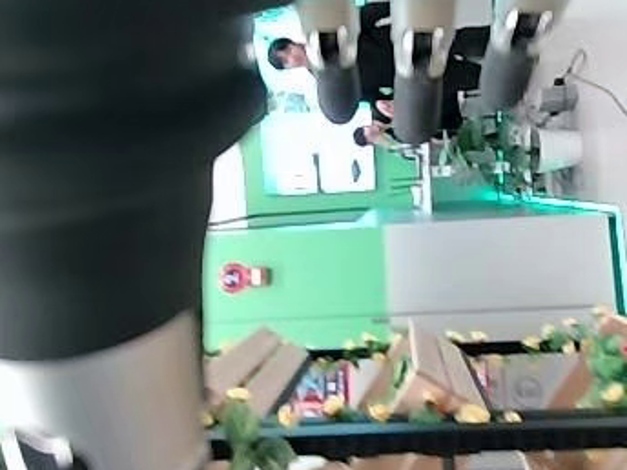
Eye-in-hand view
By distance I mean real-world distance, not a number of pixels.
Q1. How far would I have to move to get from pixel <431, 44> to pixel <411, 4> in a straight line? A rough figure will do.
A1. 16mm.

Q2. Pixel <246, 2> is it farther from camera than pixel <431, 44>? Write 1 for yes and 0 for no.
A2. 0

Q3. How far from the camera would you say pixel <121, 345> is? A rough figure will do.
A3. 69mm.

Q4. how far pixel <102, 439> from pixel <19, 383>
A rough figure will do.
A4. 12mm.

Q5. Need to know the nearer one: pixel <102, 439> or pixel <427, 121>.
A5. Pixel <102, 439>.

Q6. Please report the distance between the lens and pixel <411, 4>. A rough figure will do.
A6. 156mm.

